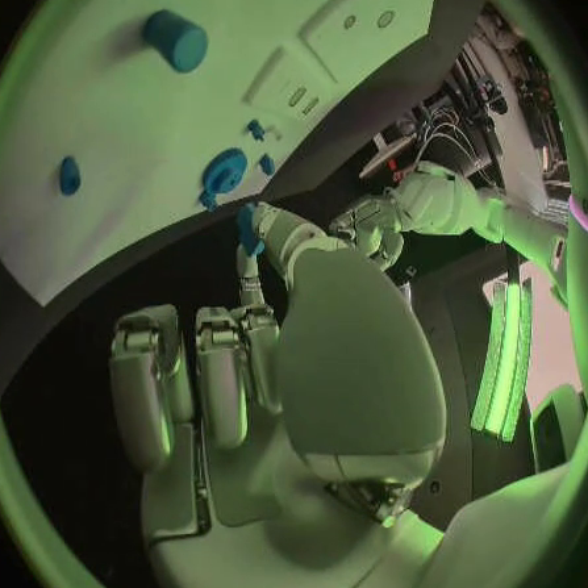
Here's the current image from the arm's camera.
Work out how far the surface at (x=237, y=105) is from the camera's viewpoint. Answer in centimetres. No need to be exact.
12 cm
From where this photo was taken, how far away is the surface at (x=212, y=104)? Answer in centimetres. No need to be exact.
10 cm
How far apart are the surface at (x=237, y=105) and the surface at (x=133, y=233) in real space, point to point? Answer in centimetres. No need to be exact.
16 cm
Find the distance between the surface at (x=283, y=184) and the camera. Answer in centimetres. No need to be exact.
42 cm
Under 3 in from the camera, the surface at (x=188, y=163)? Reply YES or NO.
NO
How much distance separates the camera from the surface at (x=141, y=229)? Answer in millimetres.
162 mm
